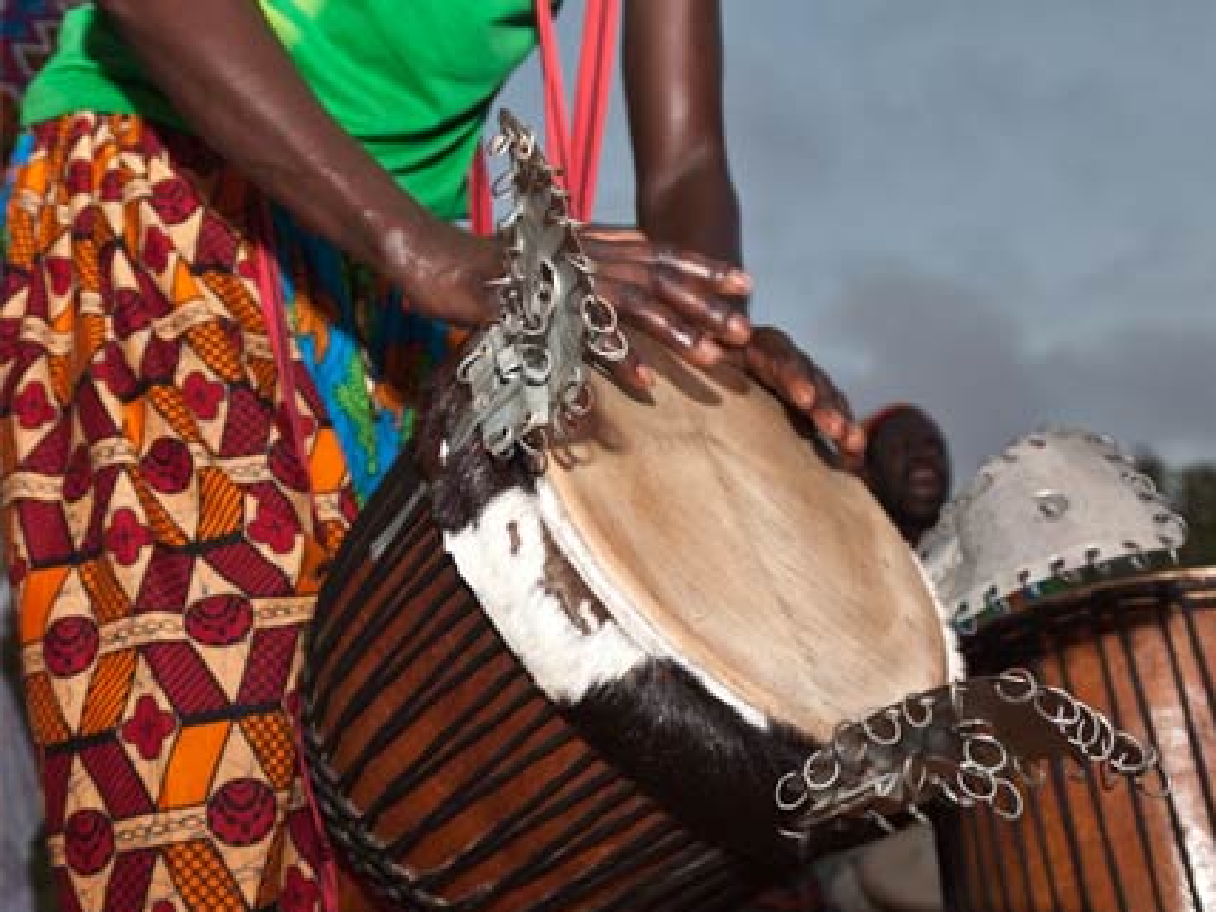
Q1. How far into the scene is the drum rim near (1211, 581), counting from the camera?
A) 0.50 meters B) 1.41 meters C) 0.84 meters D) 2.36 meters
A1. D) 2.36 meters

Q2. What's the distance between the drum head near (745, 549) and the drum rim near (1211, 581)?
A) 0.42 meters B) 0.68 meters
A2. B) 0.68 meters

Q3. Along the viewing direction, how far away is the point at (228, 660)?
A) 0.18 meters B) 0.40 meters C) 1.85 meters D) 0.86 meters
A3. C) 1.85 meters

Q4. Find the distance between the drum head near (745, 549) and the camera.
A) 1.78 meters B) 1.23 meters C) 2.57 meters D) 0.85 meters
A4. A) 1.78 meters

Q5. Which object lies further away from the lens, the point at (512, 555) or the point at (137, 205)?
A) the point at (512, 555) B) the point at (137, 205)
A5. B) the point at (137, 205)

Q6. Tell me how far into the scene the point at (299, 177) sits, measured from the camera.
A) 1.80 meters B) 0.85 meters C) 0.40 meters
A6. A) 1.80 meters

